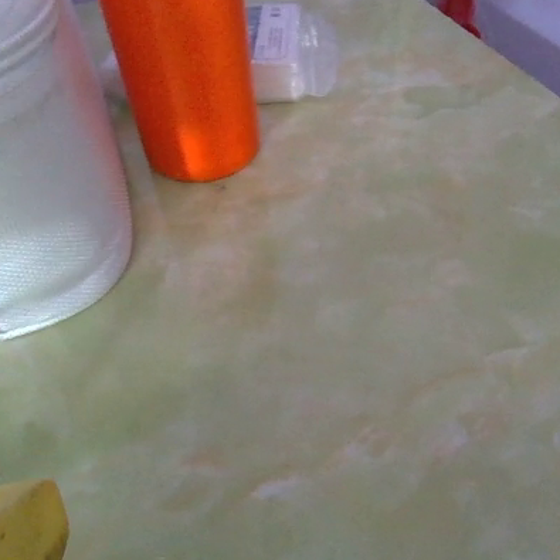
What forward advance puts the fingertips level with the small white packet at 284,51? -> Roughly 9.1 in
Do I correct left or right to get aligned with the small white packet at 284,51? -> Left
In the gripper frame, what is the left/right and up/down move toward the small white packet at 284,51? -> Left by 1.0 in and up by 2.5 in
